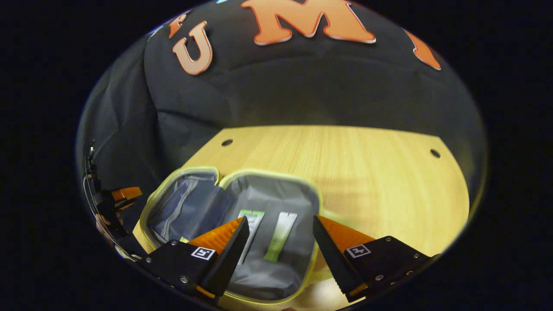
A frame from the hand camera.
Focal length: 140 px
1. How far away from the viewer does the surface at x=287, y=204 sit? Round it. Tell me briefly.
It's 0.29 m away.
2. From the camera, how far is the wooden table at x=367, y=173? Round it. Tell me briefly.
Roughly 0.32 m.
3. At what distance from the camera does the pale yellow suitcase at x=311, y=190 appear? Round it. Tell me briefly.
0.24 m or so.
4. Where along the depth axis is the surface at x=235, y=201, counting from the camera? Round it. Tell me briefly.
0.31 m, roughly.
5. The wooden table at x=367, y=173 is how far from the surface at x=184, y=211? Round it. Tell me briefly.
Looks like 0.50 m.
